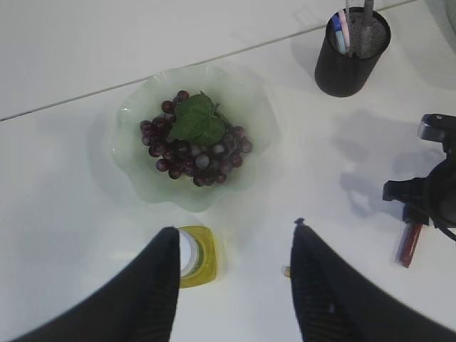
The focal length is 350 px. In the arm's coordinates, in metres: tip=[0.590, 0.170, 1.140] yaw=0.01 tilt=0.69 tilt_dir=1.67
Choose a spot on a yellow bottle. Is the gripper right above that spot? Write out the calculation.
Yellow bottle: pixel (201, 256)
Going straight down, the gripper lands at: (249, 271)
Error right in the picture ≈ -0.041 m
Error up in the picture ≈ 0.010 m
Picture right, in the arm's axes = (cos(yaw), sin(yaw)) = (cos(0.01), sin(0.01)) = (1.000, 0.010)
Picture up, in the arm's axes = (-sin(yaw), cos(yaw)) = (-0.010, 1.000)
Move = error right × picture right + error up × picture up = -0.041 × (1.000, 0.010) + 0.010 × (-0.010, 1.000) = (-0.041, 0.010) m
Goal = tip + move = (0.590, 0.170) + (-0.041, 0.010) = (0.549, 0.180) m
Length of the move = √((-0.041)² + 0.010²) = 0.042 m
Lined up (within 0.02 m)? 0.042 ≥ 0.02, so no
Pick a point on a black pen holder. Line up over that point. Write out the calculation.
Black pen holder: pixel (340, 74)
Going straight down, the gripper lands at: (249, 271)
Error right in the picture ≈ 0.132 m
Error up in the picture ≈ 0.266 m
Picture right, in the arm's axes = (cos(yaw), sin(yaw)) = (cos(0.01), sin(0.01)) = (1.000, 0.010)
Picture up, in the arm's axes = (-sin(yaw), cos(yaw)) = (-0.010, 1.000)
Move = error right × picture right + error up × picture up = 0.132 × (1.000, 0.010) + 0.266 × (-0.010, 1.000) = (0.129, 0.267) m
Goal = tip + move = (0.590, 0.170) + (0.129, 0.267) = (0.719, 0.437) m
Length of the move = √(0.129² + 0.267²) = 0.297 m
Lined up before moving (within 0.02 m)? 0.297 ≥ 0.02, so no
